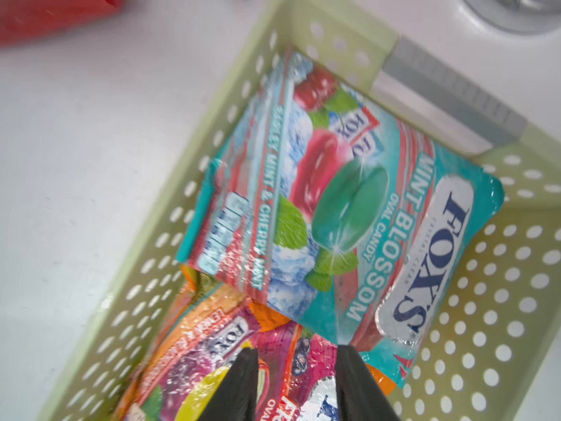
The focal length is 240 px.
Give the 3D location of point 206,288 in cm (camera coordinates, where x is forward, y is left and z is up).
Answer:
(15.2, 4.8, -4.8)

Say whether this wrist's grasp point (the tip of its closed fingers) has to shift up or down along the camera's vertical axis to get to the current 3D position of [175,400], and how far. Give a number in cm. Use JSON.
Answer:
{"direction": "down", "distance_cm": 5.6}

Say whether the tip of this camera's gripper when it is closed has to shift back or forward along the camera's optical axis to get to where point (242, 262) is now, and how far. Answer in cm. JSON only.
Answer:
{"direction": "forward", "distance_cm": 3.8}

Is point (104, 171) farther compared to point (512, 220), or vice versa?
point (104, 171)

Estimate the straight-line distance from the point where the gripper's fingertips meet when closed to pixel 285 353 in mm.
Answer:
65

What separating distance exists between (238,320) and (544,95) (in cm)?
31.3

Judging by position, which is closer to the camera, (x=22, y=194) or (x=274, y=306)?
(x=274, y=306)

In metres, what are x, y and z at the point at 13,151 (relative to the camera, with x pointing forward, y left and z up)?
(0.183, 0.208, 0.043)

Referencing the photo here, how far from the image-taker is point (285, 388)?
0.482 ft

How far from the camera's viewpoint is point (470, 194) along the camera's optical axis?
142 mm

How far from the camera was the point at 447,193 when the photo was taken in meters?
0.139

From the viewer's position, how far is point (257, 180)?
5.18 inches

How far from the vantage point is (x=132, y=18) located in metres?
0.192

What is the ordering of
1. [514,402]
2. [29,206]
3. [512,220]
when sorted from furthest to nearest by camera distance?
[29,206] > [512,220] > [514,402]

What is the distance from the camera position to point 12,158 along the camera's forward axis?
18.3 cm

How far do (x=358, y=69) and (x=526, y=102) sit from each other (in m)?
0.189

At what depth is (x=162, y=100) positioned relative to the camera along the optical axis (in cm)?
19.1

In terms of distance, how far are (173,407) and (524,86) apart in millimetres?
362

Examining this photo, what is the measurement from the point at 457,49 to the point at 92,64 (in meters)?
0.303

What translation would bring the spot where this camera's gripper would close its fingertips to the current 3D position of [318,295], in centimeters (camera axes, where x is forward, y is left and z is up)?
(4.0, -1.7, 0.9)

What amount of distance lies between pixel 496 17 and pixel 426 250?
20.9 cm

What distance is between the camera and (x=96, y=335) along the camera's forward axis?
0.409ft

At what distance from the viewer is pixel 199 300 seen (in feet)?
0.495

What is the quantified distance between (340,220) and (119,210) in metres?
0.170

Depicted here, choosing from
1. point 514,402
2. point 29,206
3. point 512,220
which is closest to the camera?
point 514,402

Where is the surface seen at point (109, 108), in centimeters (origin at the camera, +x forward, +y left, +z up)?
(18.8, 13.6, 7.5)
